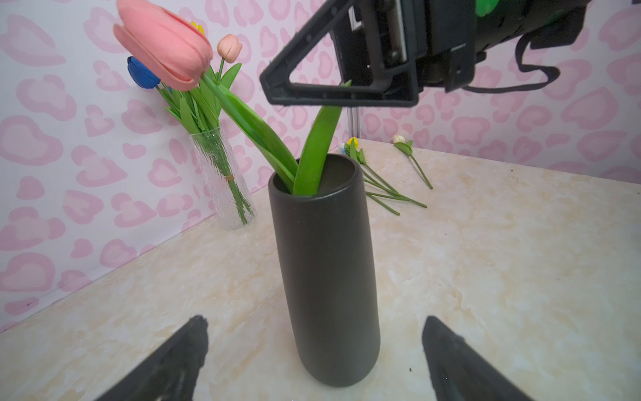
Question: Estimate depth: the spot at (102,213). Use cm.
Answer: 44 centimetres

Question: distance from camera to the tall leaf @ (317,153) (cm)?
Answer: 15 centimetres

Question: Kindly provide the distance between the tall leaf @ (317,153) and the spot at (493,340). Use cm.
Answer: 28 centimetres

